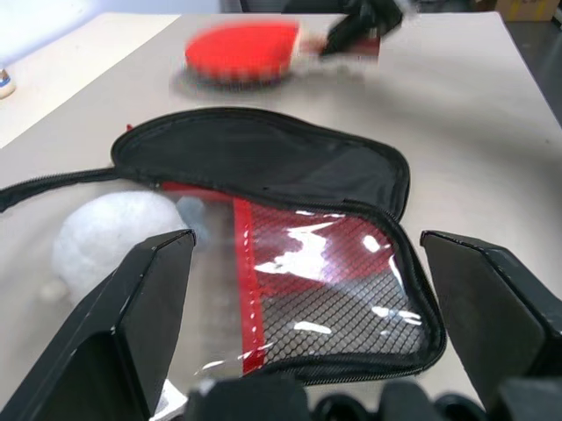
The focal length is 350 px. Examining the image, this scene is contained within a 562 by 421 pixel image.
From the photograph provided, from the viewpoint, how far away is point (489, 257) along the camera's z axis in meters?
0.074

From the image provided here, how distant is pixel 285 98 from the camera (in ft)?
1.354

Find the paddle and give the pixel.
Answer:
(241, 50)

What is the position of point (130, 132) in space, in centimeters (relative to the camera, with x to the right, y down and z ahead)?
(-15.4, -7.9, 34.9)

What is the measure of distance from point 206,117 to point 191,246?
0.299m

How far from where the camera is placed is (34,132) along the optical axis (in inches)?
16.07

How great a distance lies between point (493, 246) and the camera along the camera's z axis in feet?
0.256

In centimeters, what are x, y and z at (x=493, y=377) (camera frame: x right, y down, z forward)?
(4.4, 3.5, 7.0)

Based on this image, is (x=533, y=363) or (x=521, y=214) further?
(x=521, y=214)

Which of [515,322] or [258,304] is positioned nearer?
[515,322]

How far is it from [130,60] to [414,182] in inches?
19.08

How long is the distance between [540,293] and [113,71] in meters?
0.591

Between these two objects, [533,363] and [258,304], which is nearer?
[533,363]

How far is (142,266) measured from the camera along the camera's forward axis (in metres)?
0.071

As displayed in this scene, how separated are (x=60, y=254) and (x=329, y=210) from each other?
0.551 feet

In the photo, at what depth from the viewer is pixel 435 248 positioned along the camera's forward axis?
9.8 cm

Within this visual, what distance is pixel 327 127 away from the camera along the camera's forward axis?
36.6 cm

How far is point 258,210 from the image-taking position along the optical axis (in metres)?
0.244
